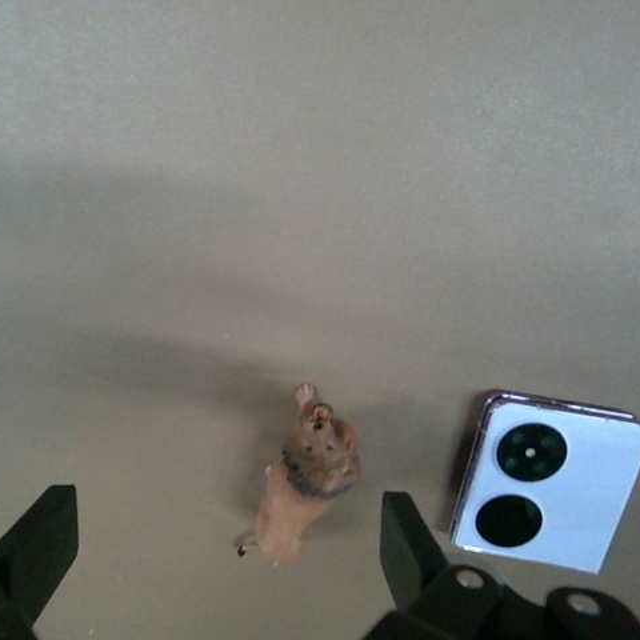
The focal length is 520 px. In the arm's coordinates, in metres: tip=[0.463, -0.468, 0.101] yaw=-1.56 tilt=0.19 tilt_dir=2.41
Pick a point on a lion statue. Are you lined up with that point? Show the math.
Lion statue: at (306, 484)
Spot straight below the gripper: (270, 396)
Offset right in the image ≈ 0.022 m
Offset up in the image ≈ -0.011 m
Image right, in the arm's axes = (cos(yaw), sin(yaw)) = (cos(-1.56), sin(-1.56)) = (0.011, -1.000)
Image up, in the arm's axes = (-sin(yaw), cos(yaw)) = (1.000, 0.011)
Move = offset right * image right + offset up * image up = 0.022 * (0.011, -1.000) + (-0.011) * (1.000, 0.011) = (-0.011, -0.022) m
Goal = tip + move = (0.463, -0.468) + (-0.011, -0.022) = (0.452, -0.490) m
Length of the move = sqrt((-0.011)^2 + (-0.022)^2) = 0.025 m
Lined up (within 0.02 m)? 0.025 >= 0.02, so no
